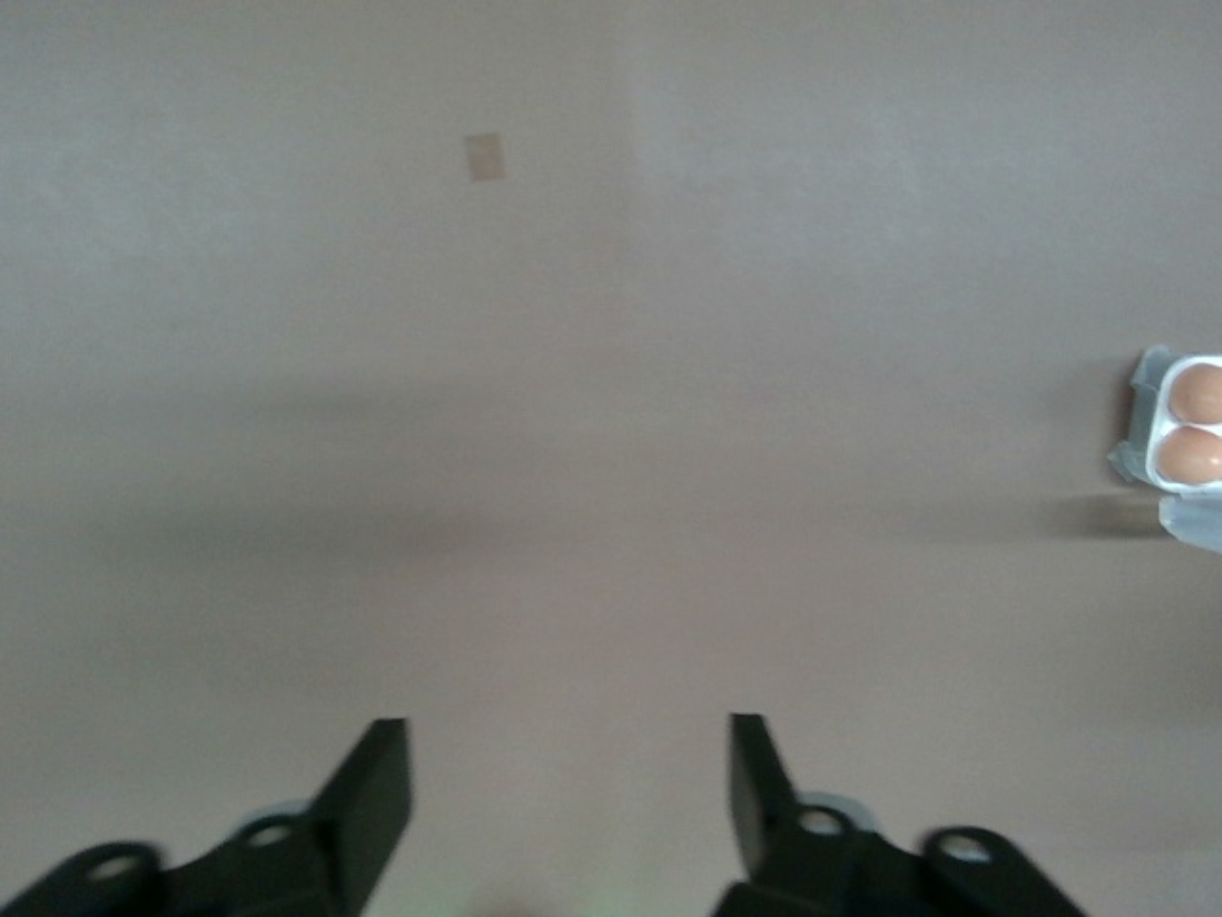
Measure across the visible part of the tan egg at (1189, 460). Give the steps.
True span ≈ 4.0 cm
Edges: (1189, 428), (1189, 484)
Span in pixels = 484 − 428 = 56 px
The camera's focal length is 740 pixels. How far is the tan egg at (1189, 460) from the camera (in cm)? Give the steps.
Depth = focal length × true span ÷ span in pixels = 740 × 4.0 ÷ 56 = 52.9 cm
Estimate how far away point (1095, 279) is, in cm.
53.2
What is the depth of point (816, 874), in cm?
10.0
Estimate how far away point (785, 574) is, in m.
0.583
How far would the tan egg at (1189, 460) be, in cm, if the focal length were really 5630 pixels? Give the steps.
Depth = focal length × true span ÷ span in pixels = 5630 × 4.0 ÷ 56 = 402.1 cm
